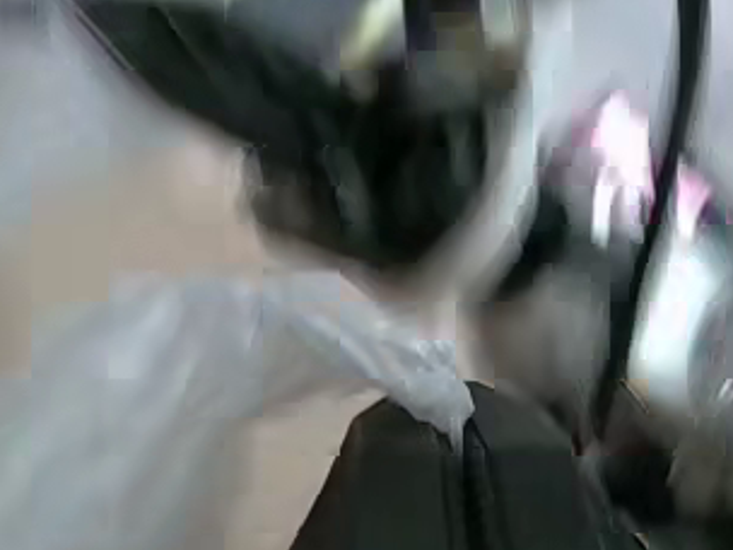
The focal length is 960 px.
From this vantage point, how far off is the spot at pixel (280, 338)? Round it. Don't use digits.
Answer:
Four inches
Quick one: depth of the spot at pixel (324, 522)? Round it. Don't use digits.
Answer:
Three inches
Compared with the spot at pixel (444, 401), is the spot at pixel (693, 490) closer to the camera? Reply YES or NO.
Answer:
NO
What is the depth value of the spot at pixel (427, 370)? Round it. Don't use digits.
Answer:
Three inches
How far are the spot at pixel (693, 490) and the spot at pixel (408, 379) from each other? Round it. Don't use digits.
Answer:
Nine inches
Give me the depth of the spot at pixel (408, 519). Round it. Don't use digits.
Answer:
Three inches
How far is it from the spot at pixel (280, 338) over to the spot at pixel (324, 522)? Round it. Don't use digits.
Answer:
One inch
